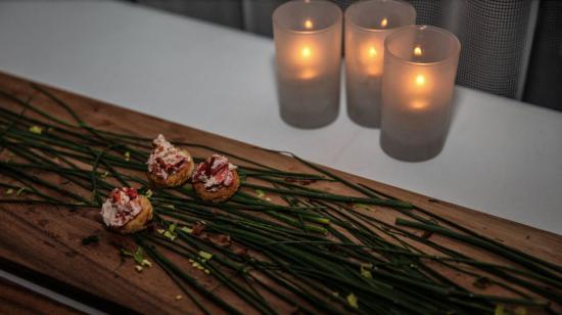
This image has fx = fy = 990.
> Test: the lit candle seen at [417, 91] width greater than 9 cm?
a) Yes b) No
b)
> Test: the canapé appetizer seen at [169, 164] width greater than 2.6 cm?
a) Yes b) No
a)
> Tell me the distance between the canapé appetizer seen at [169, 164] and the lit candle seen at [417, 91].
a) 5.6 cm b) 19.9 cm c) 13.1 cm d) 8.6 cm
b)
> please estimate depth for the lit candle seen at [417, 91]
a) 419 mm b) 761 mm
b)
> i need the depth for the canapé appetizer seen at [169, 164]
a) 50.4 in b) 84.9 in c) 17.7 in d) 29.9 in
d)
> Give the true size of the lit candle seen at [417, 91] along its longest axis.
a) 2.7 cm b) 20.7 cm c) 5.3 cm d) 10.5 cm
d)
